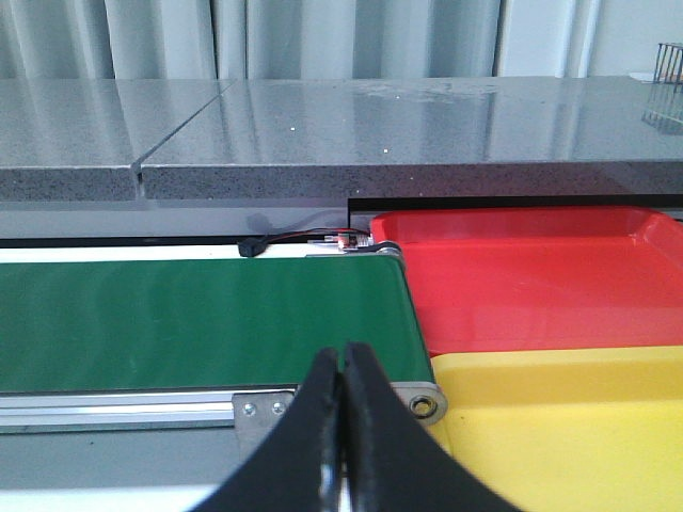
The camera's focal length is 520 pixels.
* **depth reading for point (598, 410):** 355 mm.
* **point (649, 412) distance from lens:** 353 mm.
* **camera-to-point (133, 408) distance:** 283 mm.
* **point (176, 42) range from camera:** 1104 mm.
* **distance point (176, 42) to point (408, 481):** 1182 mm.
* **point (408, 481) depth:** 66 mm.
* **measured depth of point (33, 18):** 1101 mm.
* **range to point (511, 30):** 1114 mm.
